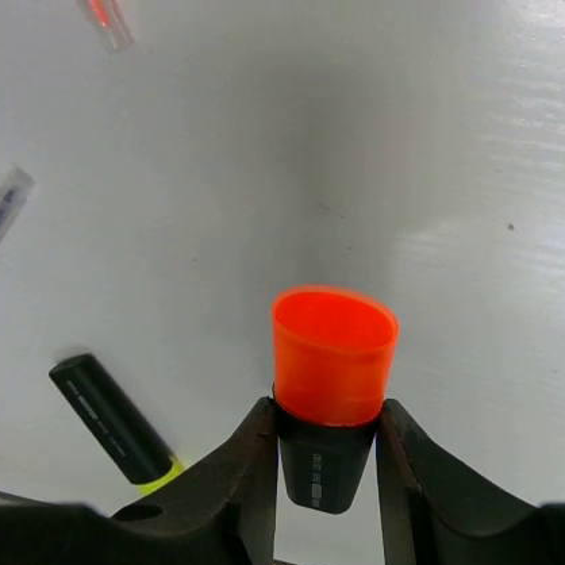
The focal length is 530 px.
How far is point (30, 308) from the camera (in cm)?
23.7
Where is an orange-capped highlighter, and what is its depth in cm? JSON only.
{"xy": [333, 354], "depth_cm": 11.4}
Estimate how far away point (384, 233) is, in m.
0.187
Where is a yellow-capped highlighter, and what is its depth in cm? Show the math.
Position in the image: (114, 419)
Edge pixels: (95, 437), (134, 406)
Size in pixels = √((134 - 95)² + (437 - 406)²) = 50 px
Real size ≈ 2.5 cm
Depth = focal length × real size / size in pixels = 530 × 2.5 / 50 = 26.5 cm
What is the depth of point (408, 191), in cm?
17.7
